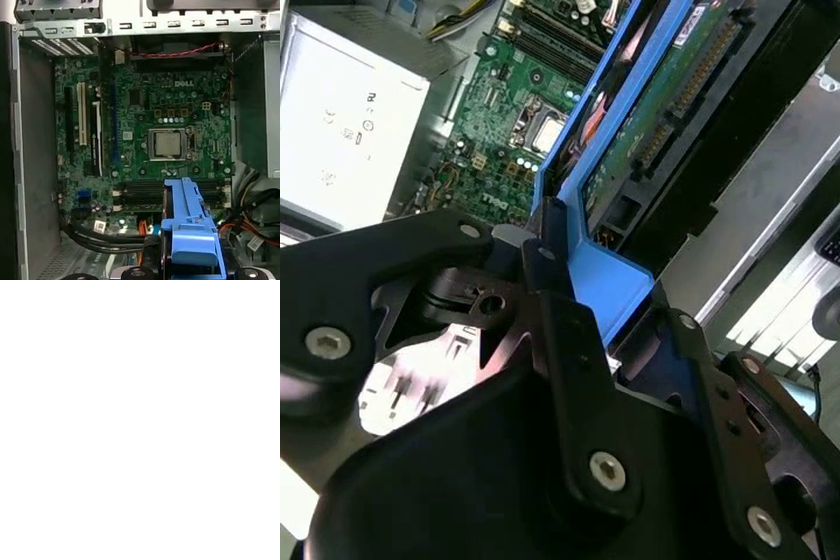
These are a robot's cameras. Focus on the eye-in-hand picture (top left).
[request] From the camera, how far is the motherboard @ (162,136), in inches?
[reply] Around 17.3 inches.
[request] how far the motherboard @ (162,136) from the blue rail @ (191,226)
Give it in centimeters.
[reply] Best guess: 30.2 centimeters.
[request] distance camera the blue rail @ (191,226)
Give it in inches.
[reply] The blue rail @ (191,226) sits about 5.5 inches away.
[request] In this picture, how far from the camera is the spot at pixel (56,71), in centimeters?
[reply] Approximately 45.4 centimeters.
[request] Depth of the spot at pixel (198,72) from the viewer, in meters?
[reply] That's 0.436 meters.
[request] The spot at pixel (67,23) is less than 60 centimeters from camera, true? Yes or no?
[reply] yes
